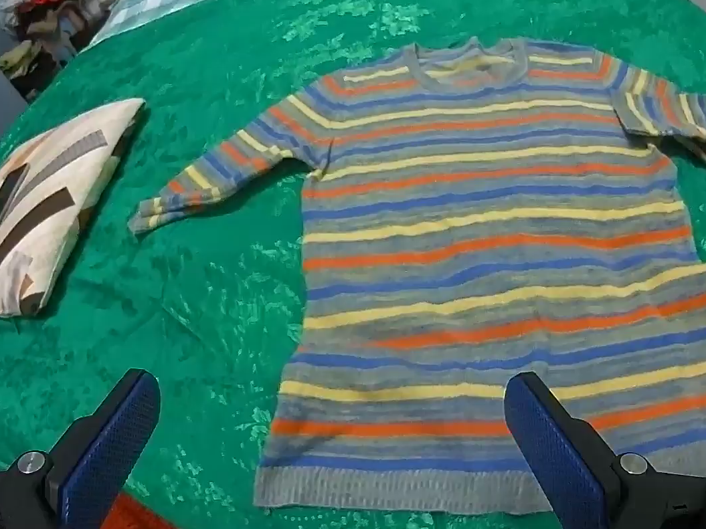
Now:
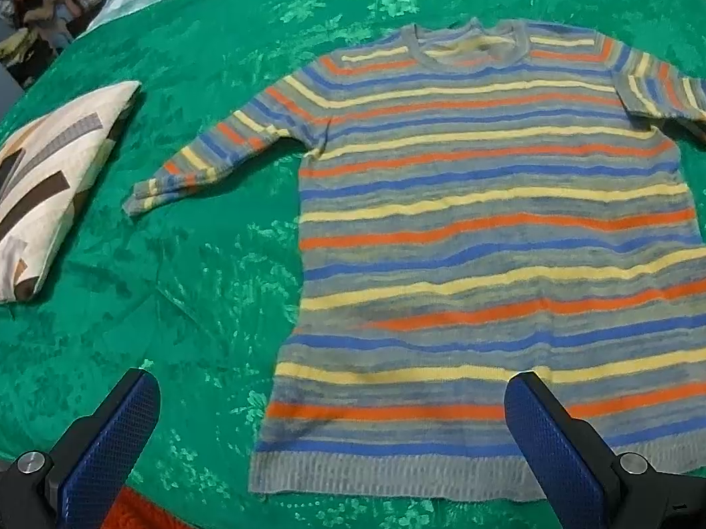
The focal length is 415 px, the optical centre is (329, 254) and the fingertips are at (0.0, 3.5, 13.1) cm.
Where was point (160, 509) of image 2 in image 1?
[166, 522]
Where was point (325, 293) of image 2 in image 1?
[328, 312]
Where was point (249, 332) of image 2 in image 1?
[254, 350]
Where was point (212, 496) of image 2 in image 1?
[217, 509]
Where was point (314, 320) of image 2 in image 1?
[317, 339]
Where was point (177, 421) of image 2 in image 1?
[182, 437]
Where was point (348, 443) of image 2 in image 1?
[350, 458]
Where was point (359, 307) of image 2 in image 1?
[361, 326]
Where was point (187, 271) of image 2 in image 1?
[191, 289]
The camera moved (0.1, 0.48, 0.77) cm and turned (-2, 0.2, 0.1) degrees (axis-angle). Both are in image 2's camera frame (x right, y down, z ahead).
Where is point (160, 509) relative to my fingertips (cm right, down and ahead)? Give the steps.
In image 1: (166, 522)
Lens distortion: too large to triangulate
Depth by eye ≈ 24.6 cm
Right of the camera ≈ -12.5 cm
Down from the camera ≈ 19.0 cm
Offset = (right, down, depth) − fingertips = (-12.5, 19.0, 24.6) − (0.0, 3.5, 13.1) = (-12.5, 15.5, 11.5) cm
If I closed now, would that point be between the fingertips? no
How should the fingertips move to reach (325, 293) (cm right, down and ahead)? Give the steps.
In image 1: (328, 312)
Lens distortion: small
With the camera's turn undone = (328, 312) rotated by (2, -0.2, -0.1) degrees = (327, 297)
Shift in y = 297 − 293 = 4 px, too small to triangulate
Depth by eye ≈ 30.3 cm
Right of the camera = (x − centre x) × depth ÷ focal length = (325 − 329) × 30.3 ÷ 415 = -0.3 cm
Down from the camera = (y − centre y) × depth ÷ focal length = (293 − 254) × 30.3 ÷ 415 = 2.8 cm
Offset = (right, down, depth) − fingertips = (-0.3, 2.8, 30.3) − (0.0, 3.5, 13.1) = (-0.3, -0.7, 17.2) cm
If I closed now, would that point be between the fingertips? no
